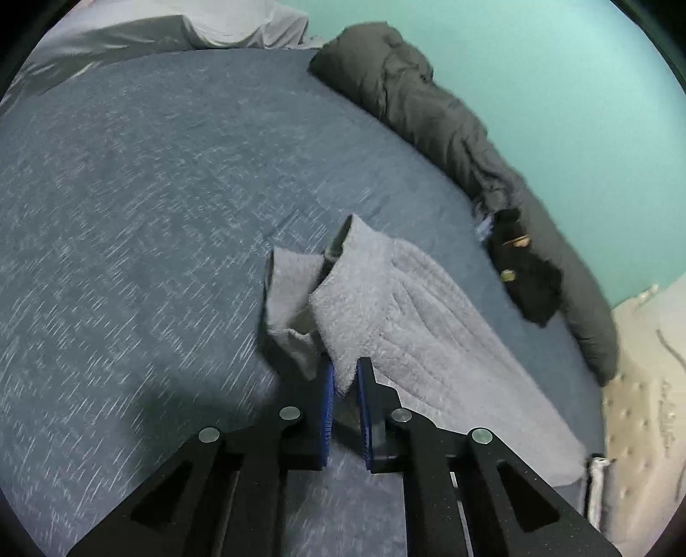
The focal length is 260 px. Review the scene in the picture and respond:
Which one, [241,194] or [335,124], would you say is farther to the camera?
[335,124]

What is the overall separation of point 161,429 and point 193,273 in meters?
0.117

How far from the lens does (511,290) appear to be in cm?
50.9

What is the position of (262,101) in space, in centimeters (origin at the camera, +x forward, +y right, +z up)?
(35.3, -14.1, 32.7)

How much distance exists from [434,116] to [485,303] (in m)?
0.460

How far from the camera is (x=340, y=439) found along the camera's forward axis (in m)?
0.183

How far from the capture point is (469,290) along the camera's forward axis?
1.323 ft

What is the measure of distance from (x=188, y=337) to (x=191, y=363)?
1.8 cm

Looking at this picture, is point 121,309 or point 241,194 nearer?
point 121,309

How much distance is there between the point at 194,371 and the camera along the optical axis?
14.9cm

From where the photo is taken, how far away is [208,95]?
11.28 inches

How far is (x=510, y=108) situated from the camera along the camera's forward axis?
0.646 m

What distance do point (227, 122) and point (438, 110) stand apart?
0.501 m

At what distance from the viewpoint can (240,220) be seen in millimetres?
227

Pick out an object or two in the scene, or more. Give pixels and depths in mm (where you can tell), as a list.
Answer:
- blue patterned bed cover (150, 214): 173 mm
- long grey fleece garment (412, 309)

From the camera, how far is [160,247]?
0.552 ft

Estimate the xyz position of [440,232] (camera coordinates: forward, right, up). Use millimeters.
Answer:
(441, 171, 105)

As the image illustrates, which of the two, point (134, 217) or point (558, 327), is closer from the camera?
point (134, 217)
